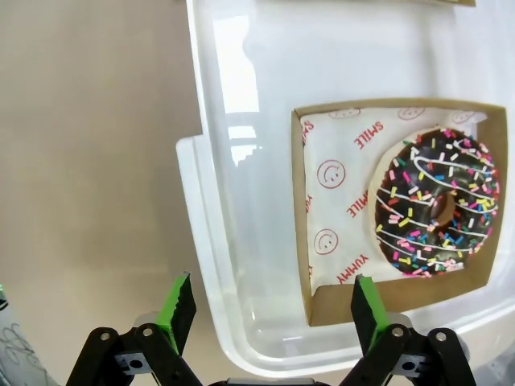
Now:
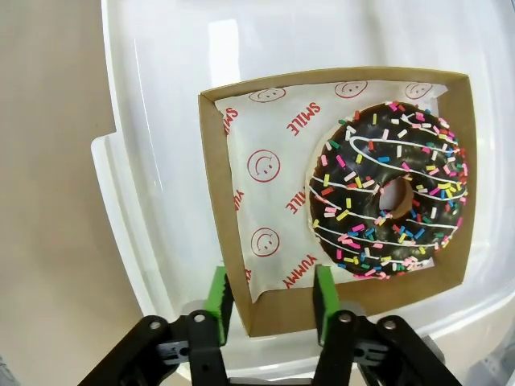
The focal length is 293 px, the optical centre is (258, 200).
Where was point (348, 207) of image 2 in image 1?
[409, 216]
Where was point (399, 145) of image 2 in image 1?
[451, 167]
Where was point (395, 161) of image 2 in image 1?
[447, 179]
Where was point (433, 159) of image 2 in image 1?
[475, 179]
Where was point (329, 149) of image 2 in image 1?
[396, 166]
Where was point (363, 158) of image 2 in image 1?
[424, 175]
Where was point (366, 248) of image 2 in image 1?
[418, 251]
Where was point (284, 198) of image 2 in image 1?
[346, 203]
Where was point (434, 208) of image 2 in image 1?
[472, 219]
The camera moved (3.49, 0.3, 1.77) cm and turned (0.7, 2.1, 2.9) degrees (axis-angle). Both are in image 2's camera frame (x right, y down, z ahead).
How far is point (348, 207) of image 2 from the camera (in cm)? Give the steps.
In image 1: (409, 216)
Lens distortion: too large to triangulate
Depth ≈ 12.8 cm
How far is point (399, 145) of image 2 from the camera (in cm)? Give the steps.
In image 1: (451, 167)
Lens distortion: too large to triangulate
Depth ≈ 12.1 cm
